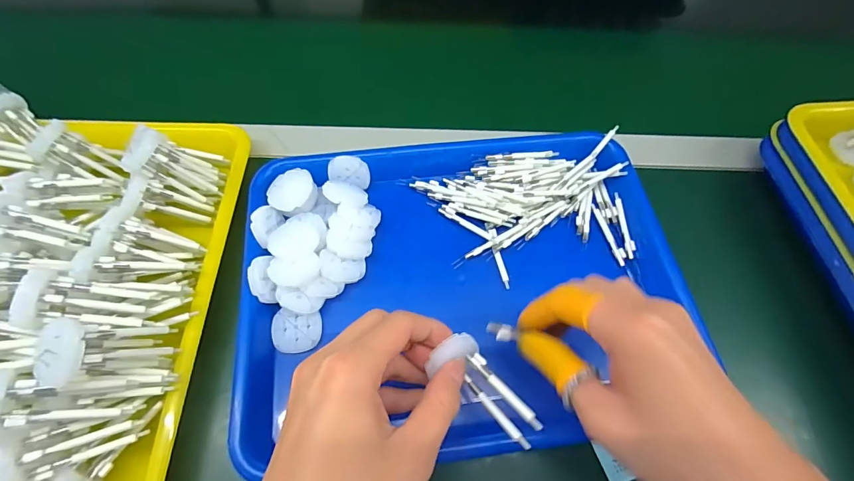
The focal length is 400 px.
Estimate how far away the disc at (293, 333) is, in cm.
29.6
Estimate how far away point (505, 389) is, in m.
0.226
